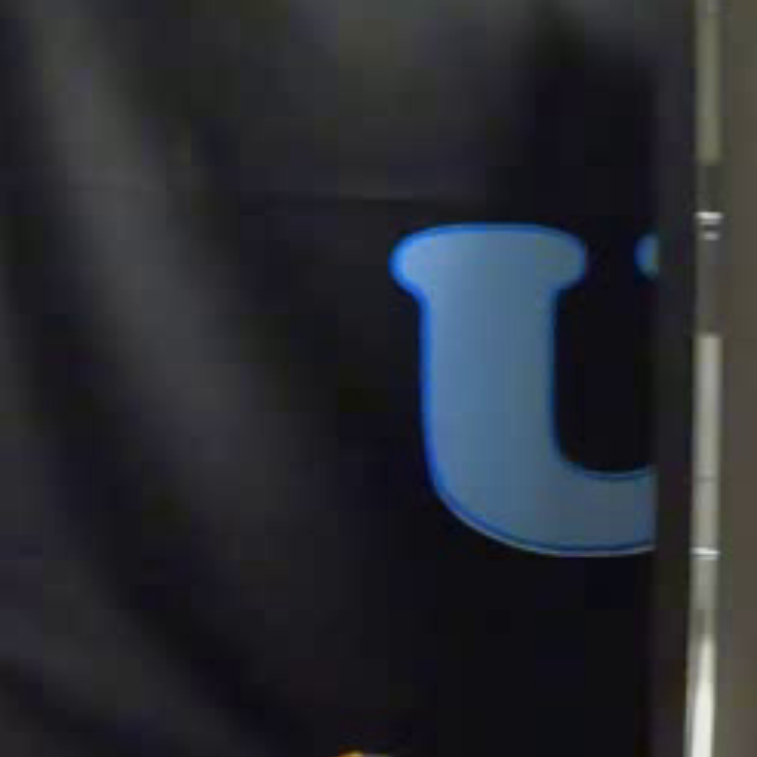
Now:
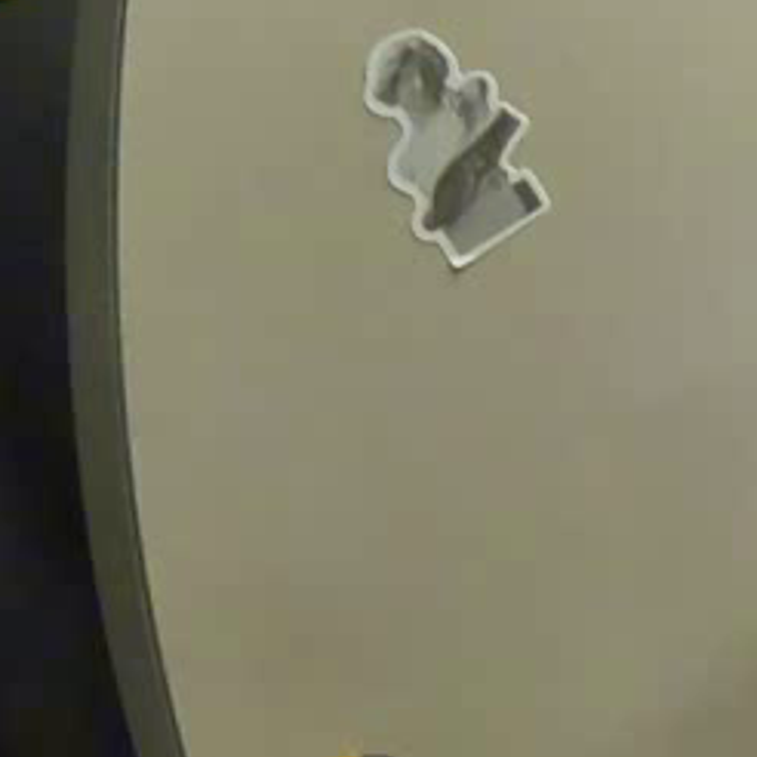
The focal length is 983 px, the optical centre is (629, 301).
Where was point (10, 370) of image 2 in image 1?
[309, 302]
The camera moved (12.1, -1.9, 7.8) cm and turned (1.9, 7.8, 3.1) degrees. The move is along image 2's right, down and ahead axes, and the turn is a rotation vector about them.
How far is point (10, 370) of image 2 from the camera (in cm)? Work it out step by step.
Same point in image 1: (309, 302)
Lens distortion: too large to triangulate
Depth by eye ≈ 68.2 cm
